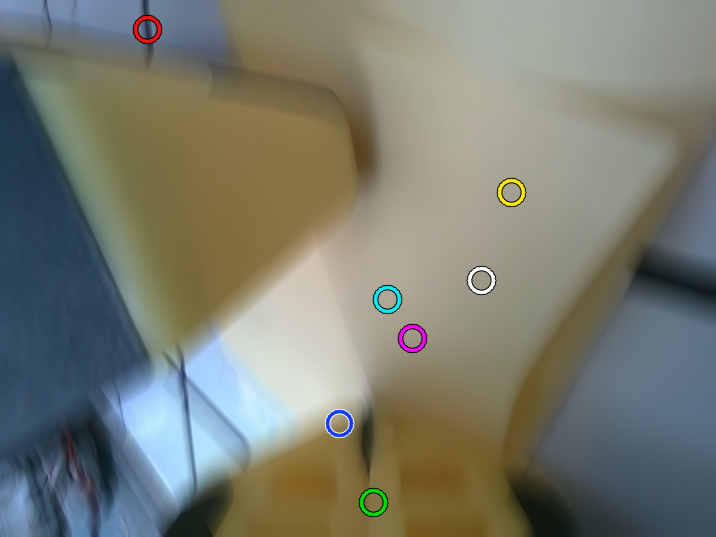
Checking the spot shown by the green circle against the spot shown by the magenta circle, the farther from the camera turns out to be the spot shown by the magenta circle.
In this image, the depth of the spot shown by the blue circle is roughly 8.3cm.
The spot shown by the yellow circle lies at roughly 6.1cm from the camera.
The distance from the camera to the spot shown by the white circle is 6.8cm.
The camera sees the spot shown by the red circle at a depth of 12.4cm.
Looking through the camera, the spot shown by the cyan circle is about 8.3cm away.
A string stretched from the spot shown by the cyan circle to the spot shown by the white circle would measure 2.1cm.
